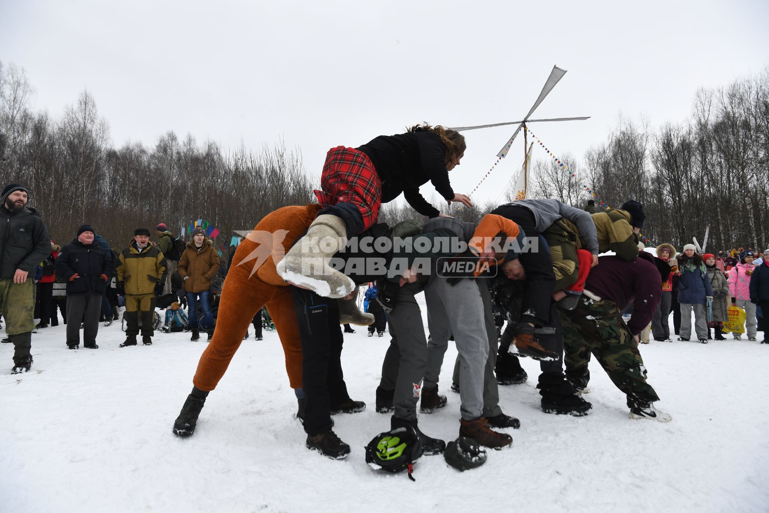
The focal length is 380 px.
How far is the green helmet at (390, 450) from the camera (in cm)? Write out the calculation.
Edges: (365, 453), (422, 453)
Actual size ≈ 30.6 cm
Apparent size = 422 - 365 = 57 px
Distance from the camera = focal length · actual size / apparent size = 380 · 30.6 / 57 = 204.0 cm
